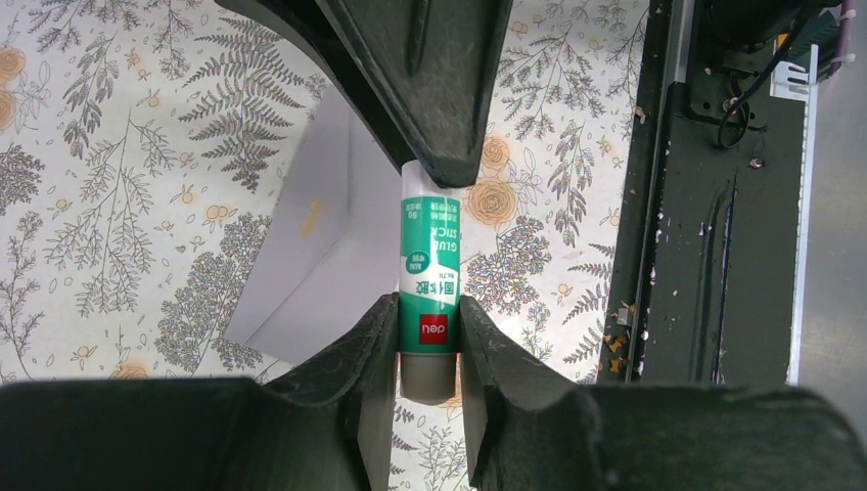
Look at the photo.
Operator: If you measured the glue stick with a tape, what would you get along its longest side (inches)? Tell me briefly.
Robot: It's 2.7 inches long.
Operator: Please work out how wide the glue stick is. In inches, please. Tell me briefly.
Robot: I'd estimate 0.7 inches.
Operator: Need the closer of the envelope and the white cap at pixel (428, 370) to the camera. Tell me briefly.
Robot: The white cap is closer.
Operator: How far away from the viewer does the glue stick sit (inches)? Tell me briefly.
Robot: 5.3 inches.
